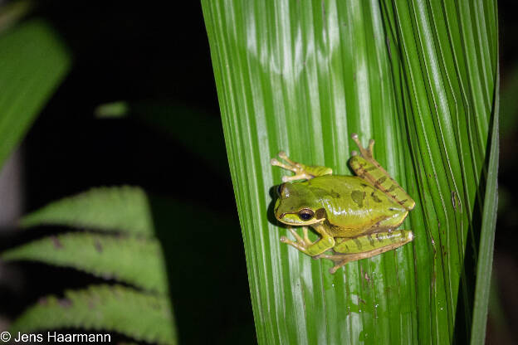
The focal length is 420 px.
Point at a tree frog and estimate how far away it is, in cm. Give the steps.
Location: (344, 208)
Opposite edges: (279, 196), (412, 233)
Apparent span = √((412 - 279)² + (233 - 196)²) = 138 px
Actual span ≈ 5.5 cm
Depth = focal length · actual span / apparent span = 420 · 5.5 / 138 = 16.7 cm
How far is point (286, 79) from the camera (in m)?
0.139
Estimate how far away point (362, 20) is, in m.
0.140
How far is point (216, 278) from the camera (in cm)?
19.9
